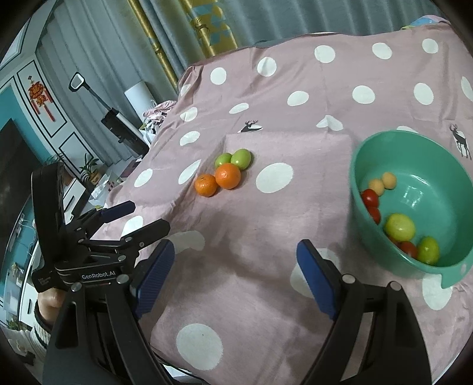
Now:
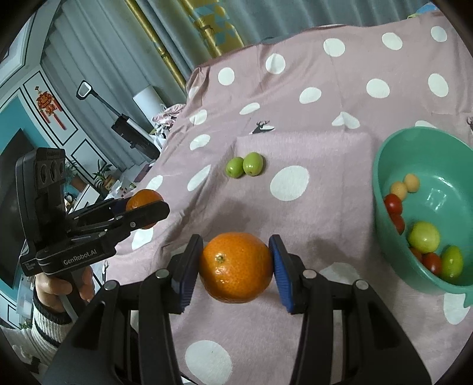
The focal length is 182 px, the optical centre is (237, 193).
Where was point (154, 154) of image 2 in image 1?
[142, 149]
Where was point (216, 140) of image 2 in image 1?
[206, 136]
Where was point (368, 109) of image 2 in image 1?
[352, 113]
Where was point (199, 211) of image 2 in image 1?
[188, 202]
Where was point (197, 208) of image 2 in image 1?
[187, 200]
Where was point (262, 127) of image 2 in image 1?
[250, 127]
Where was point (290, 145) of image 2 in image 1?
[276, 144]
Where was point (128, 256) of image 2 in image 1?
hidden
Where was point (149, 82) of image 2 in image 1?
[141, 78]
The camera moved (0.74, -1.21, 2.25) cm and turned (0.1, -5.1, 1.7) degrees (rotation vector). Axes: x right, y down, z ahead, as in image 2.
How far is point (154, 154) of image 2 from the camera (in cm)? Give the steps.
In image 1: (142, 149)
Lens distortion: too large to triangulate
Depth by eye ≈ 143.2 cm
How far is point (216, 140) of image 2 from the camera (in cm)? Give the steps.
In image 1: (206, 136)
Lens distortion: small
Without the rotation = (206, 136) rotated by (-0.1, 5.1, -1.7) degrees = (221, 138)
Shift in x = 221 - 216 = 5 px, too small to triangulate
Depth by eye ≈ 48.4 cm
